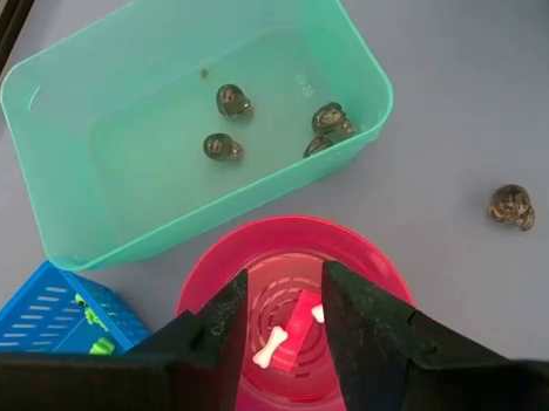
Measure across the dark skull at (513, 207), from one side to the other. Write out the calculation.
Real size: about 2.2 cm
Opposite edges: (508, 225), (519, 187)
Size in pixels = sqrt((519 - 508)^2 + (225 - 187)^2) = 40 px
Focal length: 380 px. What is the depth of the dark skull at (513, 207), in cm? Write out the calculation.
Distance = focal length * real size / size in pixels = 380 * 2.2 / 40 = 20.9 cm
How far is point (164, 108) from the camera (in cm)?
26.6
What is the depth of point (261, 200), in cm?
22.1
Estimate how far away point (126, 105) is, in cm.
27.1
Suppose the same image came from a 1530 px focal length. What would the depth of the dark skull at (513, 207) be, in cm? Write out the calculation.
Distance = focal length * real size / size in pixels = 1530 * 2.2 / 40 = 84.2 cm
